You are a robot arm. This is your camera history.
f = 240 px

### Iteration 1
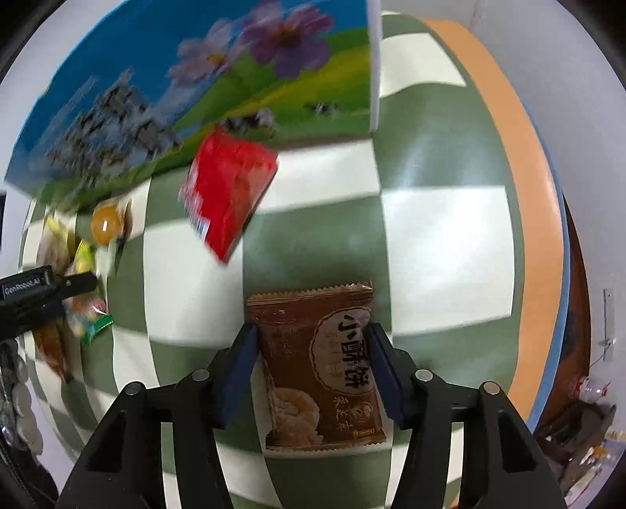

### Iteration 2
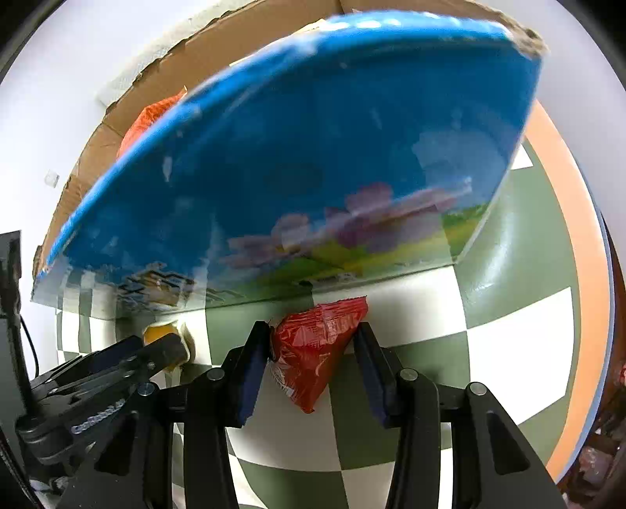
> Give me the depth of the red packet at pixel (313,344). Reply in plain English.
From the lens, the red packet at pixel (313,344) is about 9.7 centimeters away.
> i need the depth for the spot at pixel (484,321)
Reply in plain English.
Judging by eye, the spot at pixel (484,321) is 9.6 centimeters from the camera.
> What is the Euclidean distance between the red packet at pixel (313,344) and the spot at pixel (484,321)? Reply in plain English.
The straight-line distance between the red packet at pixel (313,344) and the spot at pixel (484,321) is 8.6 centimeters.
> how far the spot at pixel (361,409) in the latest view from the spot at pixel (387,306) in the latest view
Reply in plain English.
Measured point to point, the spot at pixel (361,409) in the latest view and the spot at pixel (387,306) in the latest view are 5.8 centimeters apart.
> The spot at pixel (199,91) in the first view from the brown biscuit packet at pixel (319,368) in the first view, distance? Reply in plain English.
The estimated distance from the brown biscuit packet at pixel (319,368) in the first view to the spot at pixel (199,91) in the first view is 13.9 centimeters.
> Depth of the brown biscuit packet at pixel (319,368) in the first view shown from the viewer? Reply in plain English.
The distance between the lens and the brown biscuit packet at pixel (319,368) in the first view shown is 10.1 centimeters.
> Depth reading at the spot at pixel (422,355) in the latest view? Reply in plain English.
Along the camera's viewing axis, the spot at pixel (422,355) in the latest view is 10.5 centimeters out.
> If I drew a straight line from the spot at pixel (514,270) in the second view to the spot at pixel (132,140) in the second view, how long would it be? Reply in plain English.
The distance of the spot at pixel (514,270) in the second view from the spot at pixel (132,140) in the second view is about 27.0 centimeters.
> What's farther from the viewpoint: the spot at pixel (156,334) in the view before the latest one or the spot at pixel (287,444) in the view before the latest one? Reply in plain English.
Of the two, the spot at pixel (156,334) in the view before the latest one and the spot at pixel (287,444) in the view before the latest one, the farther is the spot at pixel (156,334) in the view before the latest one.
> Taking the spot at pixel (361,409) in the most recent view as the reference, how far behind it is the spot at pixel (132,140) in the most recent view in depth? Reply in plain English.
Subtracting the depth of the spot at pixel (361,409) in the most recent view from that of the spot at pixel (132,140) in the most recent view gives 2.1 centimeters.
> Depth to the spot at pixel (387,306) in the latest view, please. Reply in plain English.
Judging by eye, the spot at pixel (387,306) in the latest view is 11.6 centimeters from the camera.
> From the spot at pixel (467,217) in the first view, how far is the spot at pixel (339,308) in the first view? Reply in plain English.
The spot at pixel (467,217) in the first view and the spot at pixel (339,308) in the first view sit about 8.5 centimeters from each other.
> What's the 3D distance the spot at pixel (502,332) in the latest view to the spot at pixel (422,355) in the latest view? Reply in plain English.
The distance of the spot at pixel (502,332) in the latest view from the spot at pixel (422,355) in the latest view is about 4.6 centimeters.
